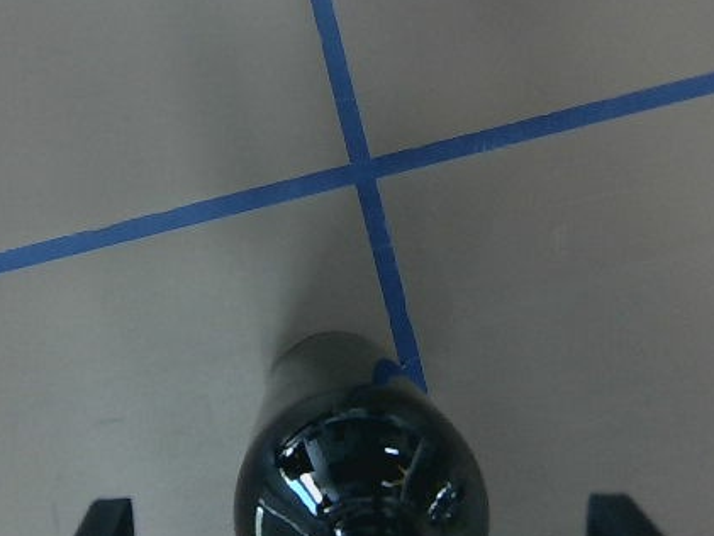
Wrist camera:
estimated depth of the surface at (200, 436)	37 centimeters
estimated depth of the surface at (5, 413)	37 centimeters
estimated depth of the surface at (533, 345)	38 centimeters
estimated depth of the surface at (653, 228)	38 centimeters
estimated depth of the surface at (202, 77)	37 centimeters
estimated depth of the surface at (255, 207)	37 centimeters
